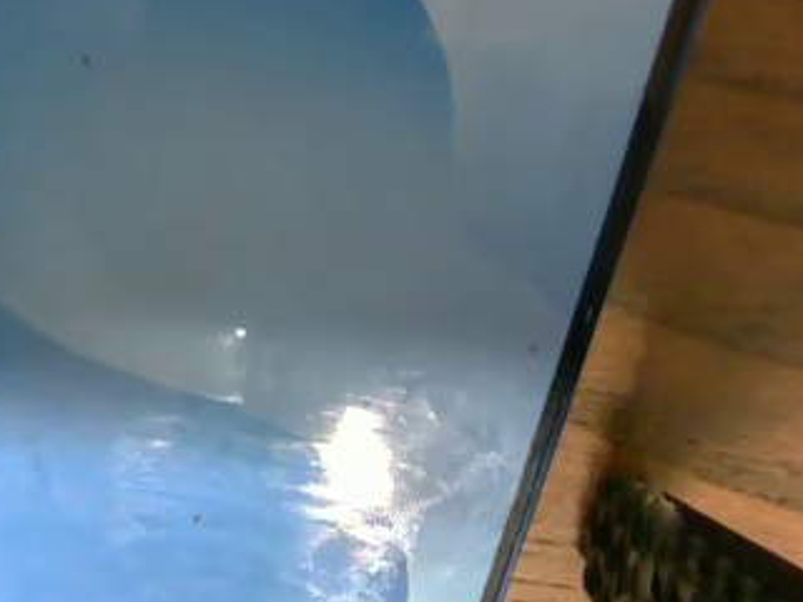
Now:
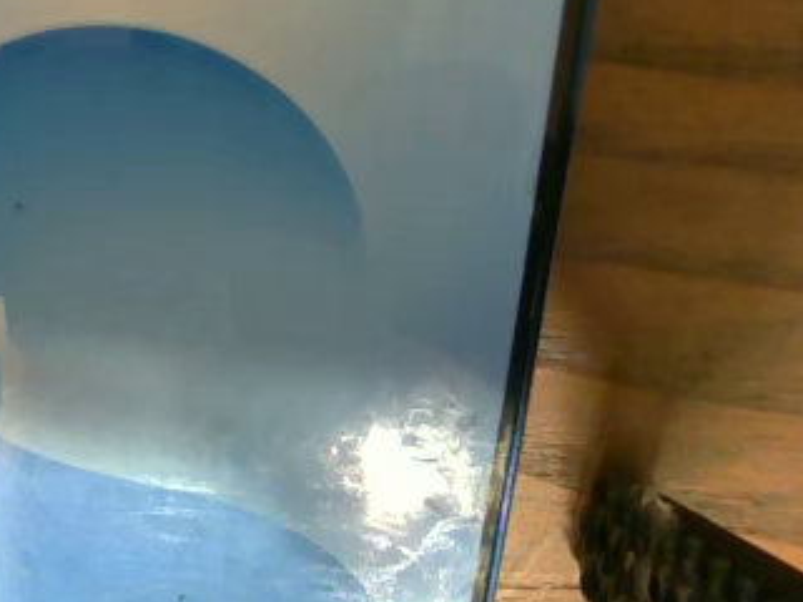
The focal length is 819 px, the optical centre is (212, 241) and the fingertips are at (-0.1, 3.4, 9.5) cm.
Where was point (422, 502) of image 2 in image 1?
[465, 432]
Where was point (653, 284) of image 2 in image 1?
[728, 226]
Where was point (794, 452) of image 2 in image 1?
out of view
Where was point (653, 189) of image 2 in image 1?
[746, 121]
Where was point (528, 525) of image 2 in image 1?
[556, 476]
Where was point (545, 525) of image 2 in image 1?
[573, 478]
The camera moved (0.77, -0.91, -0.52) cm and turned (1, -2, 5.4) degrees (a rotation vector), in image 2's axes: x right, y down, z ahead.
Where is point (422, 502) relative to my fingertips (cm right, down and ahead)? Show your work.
In image 1: (465, 432)
Lens distortion: small
Without the rotation = (465, 432) rotated by (-1, 2, -5.4) degrees = (516, 423)
Parallax in x = 516 - 422 = 94 px
Pixels from centre = 516 - 212 = 304 px
Depth = (focal length * move right - pixels from centre * move ahead) / parallax = (819 * 0.77 - 304 * (-0.52)) / 94 = (630.63 - (-158.08)) / 94 = 788.71 / 94 = 8.4 cm
Right of the camera = (x - centre x) * depth / focal length = (422 - 212) * 8.4 / 819 = 2.2 cm
Down from the camera = (y - centre y) * depth / focal length = (502 - 241) * 8.4 / 819 = 2.7 cm
Offset = (right, down, depth) - fingertips = (2.2, 2.7, 8.4) - (-0.1, 3.4, 9.5) = (2.3, -0.7, -1.1) cm
Between the fingers? maybe
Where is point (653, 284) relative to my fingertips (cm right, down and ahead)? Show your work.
In image 1: (728, 226)
Lens distortion: small
Without the rotation = (728, 226) rotated by (-1, 2, -5.4) degrees = (765, 189)
Parallax in x = 765 - 653 = 112 px
Pixels from centre = 765 - 212 = 553 px
Depth = (focal length * move right - pixels from centre * move ahead) / parallax = (819 * 0.77 - 553 * (-0.52)) / 112 = (630.63 - (-287.56)) / 112 = 918.19 / 112 = 8.2 cm
Right of the camera = (x - centre x) * depth / focal length = (653 - 212) * 8.2 / 819 = 4.4 cm
Down from the camera = (y - centre y) * depth / focal length = (284 - 241) * 8.2 / 819 = 0.4 cm
Offset = (right, down, depth) - fingertips = (4.4, 0.4, 8.2) - (-0.1, 3.4, 9.5) = (4.5, -3.0, -1.3) cm
Between the fingers? no
